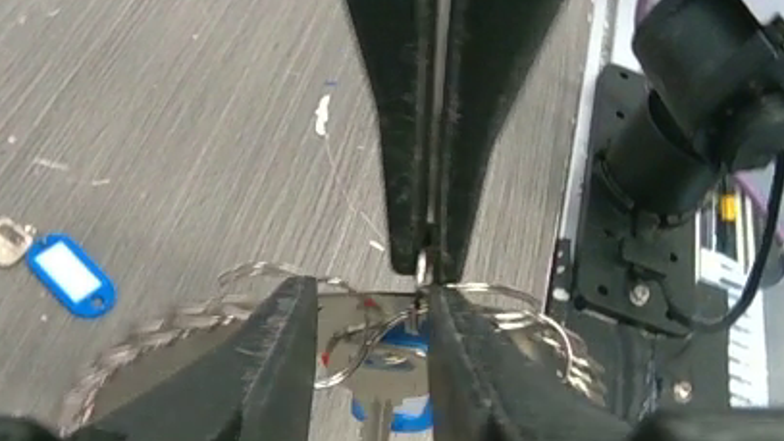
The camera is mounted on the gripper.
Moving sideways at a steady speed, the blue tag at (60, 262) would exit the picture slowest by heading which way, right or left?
right

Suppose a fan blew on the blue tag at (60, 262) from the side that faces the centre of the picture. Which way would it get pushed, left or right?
left

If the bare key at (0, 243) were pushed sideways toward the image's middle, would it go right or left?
right

